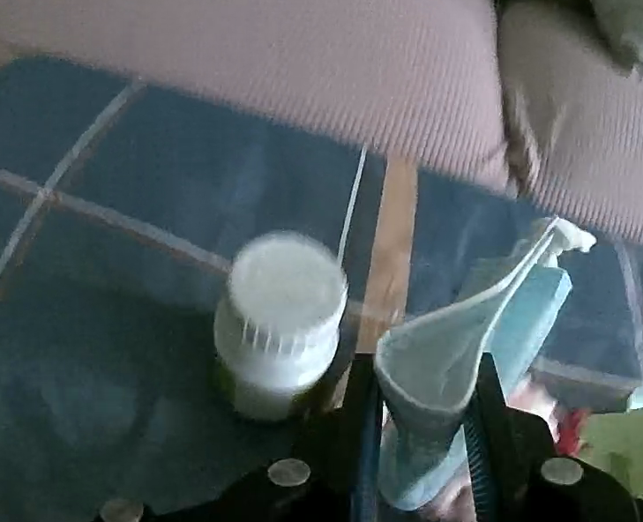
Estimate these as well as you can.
the white-capped bottle at pixel (x=278, y=331) observed depth: 21 cm
the blue plaid blanket at pixel (x=22, y=331) rearward offset from the point at (x=3, y=478): 4 cm
the point at (x=462, y=139) or the light blue face mask at pixel (x=463, y=349) farther away: The point at (x=462, y=139)
